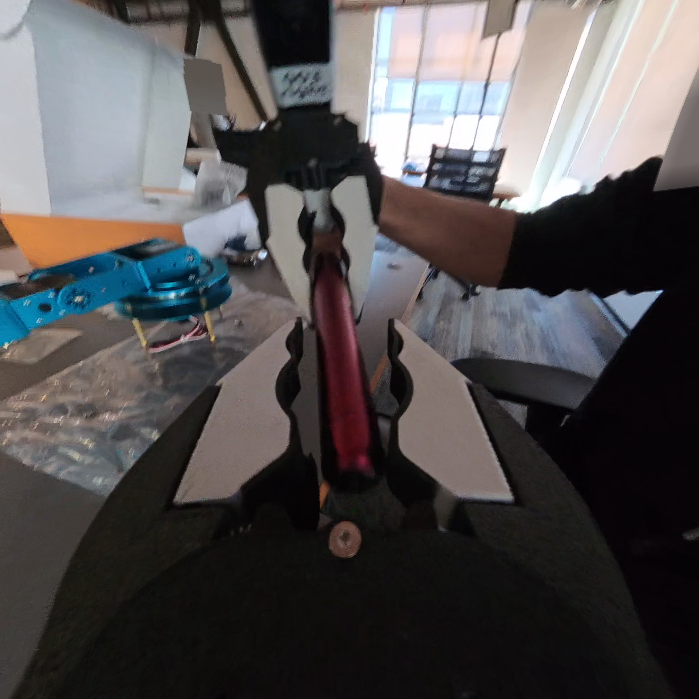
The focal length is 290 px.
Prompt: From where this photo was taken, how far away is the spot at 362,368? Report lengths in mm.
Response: 145

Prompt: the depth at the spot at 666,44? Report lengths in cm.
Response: 252.8

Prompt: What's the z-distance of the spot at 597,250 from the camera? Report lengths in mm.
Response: 303

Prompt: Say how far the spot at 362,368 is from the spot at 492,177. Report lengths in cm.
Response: 222.4

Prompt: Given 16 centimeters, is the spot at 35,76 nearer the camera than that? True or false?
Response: False.

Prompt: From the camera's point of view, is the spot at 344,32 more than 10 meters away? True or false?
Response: False.

